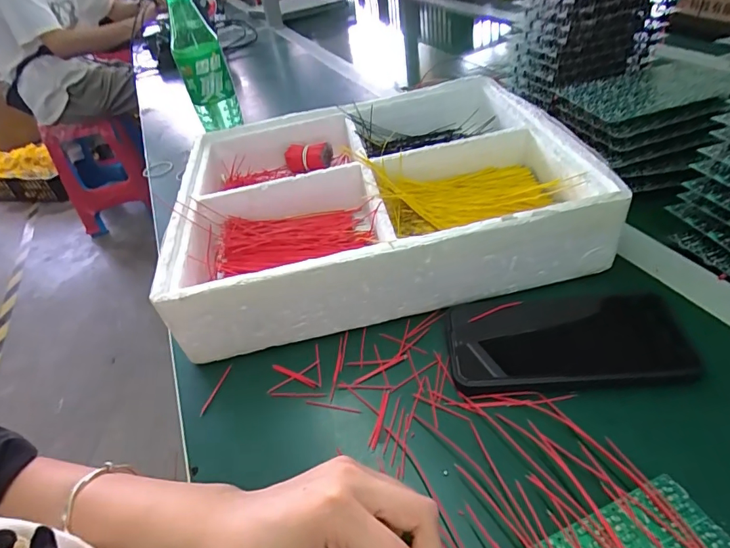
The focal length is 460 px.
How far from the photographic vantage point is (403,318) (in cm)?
39.5

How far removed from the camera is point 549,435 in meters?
0.29

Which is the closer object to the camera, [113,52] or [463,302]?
[463,302]

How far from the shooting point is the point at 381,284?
36.2cm

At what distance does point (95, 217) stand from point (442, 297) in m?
2.28

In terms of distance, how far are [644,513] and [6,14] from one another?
7.773ft

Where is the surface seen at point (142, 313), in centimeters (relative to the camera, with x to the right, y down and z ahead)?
(-85.4, 15.2, 175.0)

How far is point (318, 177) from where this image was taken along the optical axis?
46.8 centimetres

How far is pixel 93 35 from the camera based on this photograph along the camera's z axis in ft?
6.56

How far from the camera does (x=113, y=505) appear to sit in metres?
0.26

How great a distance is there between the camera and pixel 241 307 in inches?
13.96

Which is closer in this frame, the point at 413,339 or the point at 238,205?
the point at 413,339

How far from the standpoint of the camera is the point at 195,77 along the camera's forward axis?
612 millimetres

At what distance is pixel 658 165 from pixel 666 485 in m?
0.35

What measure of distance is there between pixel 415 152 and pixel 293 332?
22.5 cm

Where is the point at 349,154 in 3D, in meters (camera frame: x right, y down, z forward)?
(-0.016, -0.127, 0.484)

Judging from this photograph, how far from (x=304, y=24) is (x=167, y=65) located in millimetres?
589

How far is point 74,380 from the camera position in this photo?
1.61 metres

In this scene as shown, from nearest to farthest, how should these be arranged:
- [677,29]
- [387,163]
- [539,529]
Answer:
[539,529]
[387,163]
[677,29]

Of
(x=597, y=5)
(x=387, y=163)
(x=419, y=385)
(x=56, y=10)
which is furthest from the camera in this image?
(x=56, y=10)

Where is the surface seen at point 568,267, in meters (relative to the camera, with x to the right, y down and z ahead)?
(0.172, -0.006, 0.384)

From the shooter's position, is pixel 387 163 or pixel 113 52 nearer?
pixel 387 163

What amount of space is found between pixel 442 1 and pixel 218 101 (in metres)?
1.03
